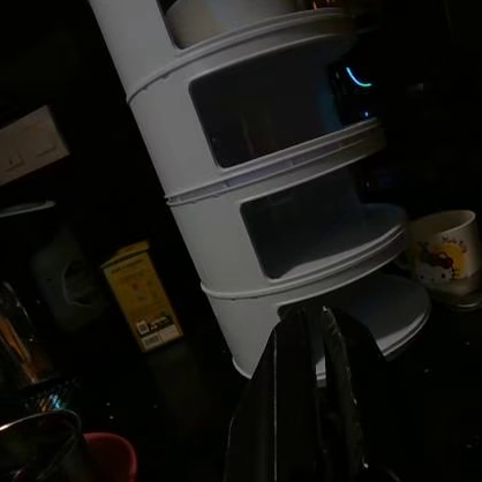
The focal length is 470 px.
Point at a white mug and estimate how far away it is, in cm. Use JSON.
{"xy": [444, 251], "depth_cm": 51.4}
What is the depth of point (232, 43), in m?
0.372
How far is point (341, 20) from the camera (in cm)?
41.1
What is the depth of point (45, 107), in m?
0.717
